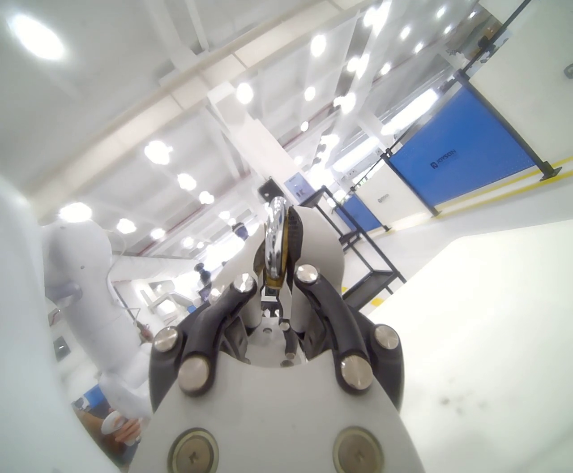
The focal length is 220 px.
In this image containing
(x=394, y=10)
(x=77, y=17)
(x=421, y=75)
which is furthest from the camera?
(x=421, y=75)

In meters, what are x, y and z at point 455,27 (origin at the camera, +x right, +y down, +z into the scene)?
(4.433, -5.102, 4.940)

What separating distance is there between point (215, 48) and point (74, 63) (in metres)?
1.928

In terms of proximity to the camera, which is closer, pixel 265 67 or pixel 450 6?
pixel 265 67

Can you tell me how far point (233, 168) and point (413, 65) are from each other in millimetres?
5145

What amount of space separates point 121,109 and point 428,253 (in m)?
4.413

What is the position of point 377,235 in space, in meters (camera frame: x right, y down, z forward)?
(1.850, 0.165, 4.206)

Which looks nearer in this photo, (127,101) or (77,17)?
(77,17)

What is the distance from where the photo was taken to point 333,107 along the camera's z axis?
522.7cm

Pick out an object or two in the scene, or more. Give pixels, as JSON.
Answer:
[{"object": "lock", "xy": [273, 242]}]

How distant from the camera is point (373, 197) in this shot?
376.2 centimetres

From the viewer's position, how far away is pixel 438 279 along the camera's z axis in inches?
20.13

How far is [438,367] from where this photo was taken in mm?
300

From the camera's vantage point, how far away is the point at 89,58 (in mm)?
2362

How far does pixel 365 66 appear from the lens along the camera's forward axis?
4434mm

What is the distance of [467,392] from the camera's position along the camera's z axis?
0.238m

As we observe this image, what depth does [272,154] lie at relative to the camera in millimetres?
3527

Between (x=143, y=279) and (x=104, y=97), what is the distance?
156.90 inches
